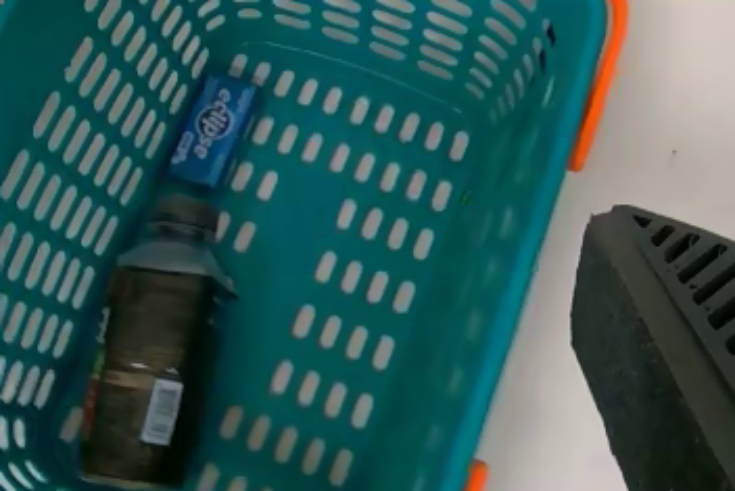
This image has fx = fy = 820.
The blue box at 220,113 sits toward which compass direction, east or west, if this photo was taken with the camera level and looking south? East
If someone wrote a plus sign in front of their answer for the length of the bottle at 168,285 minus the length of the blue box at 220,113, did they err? No
